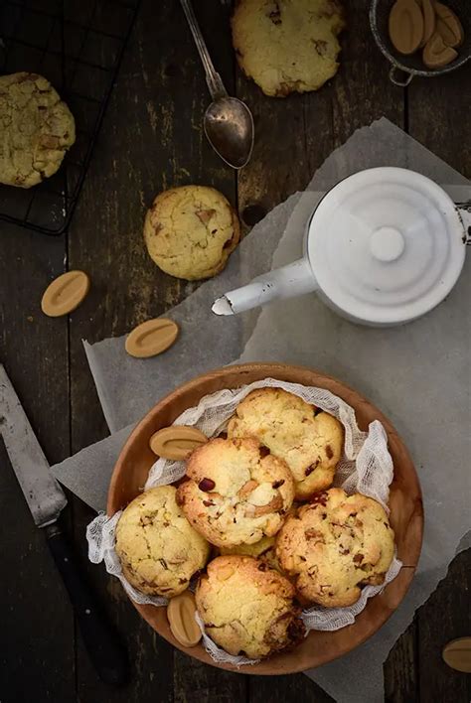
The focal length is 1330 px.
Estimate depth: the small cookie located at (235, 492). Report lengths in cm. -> ~85.4 cm
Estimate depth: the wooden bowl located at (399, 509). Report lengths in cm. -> ~89.9 cm
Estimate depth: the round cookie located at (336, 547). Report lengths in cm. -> ~85.3 cm
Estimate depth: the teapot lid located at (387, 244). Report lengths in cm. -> ~88.2 cm
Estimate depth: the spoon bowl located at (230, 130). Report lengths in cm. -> ~97.4 cm
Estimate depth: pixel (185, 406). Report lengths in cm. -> ~91.9 cm
